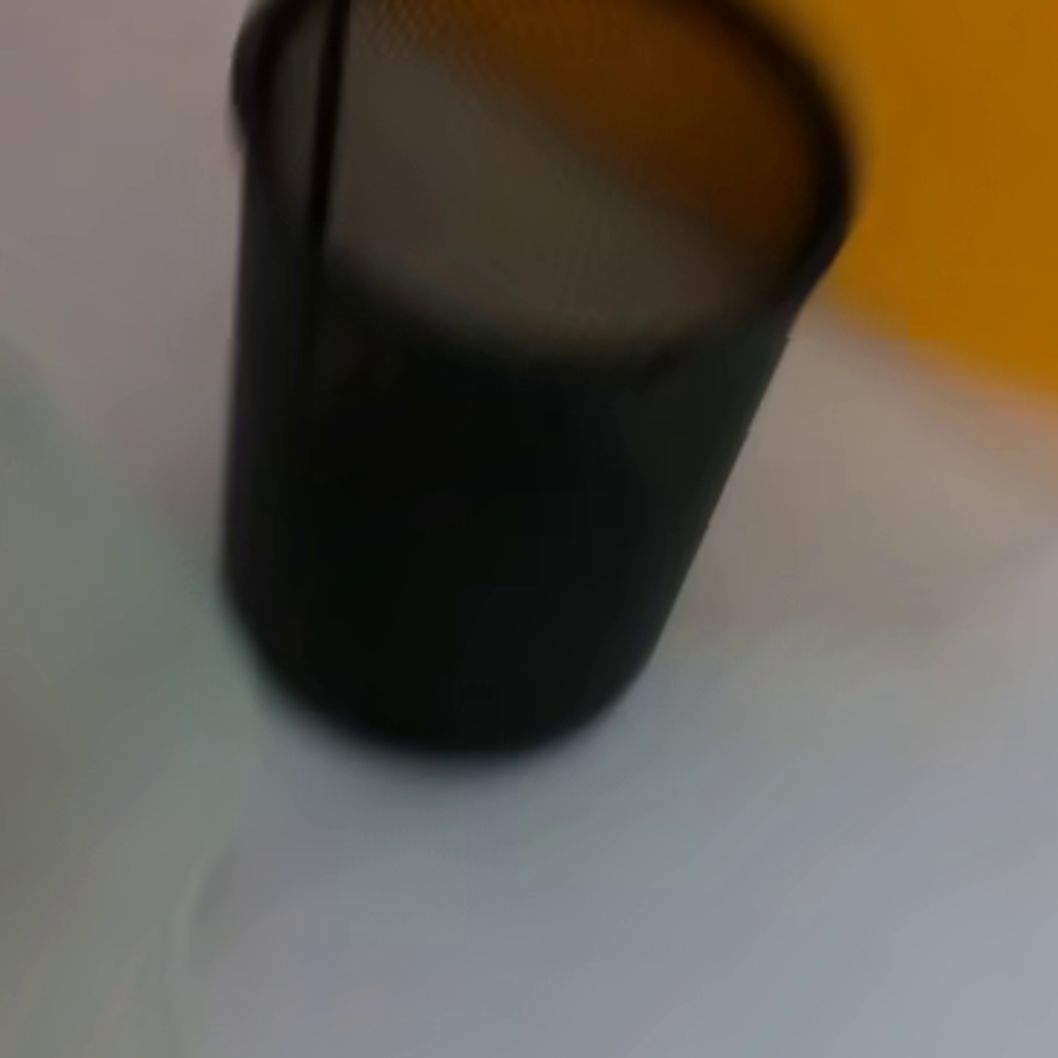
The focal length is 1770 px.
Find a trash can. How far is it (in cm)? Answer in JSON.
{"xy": [552, 185], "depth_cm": 28.3}
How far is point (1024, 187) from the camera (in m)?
0.33
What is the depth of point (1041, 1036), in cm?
27.4
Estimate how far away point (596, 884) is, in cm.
27.6
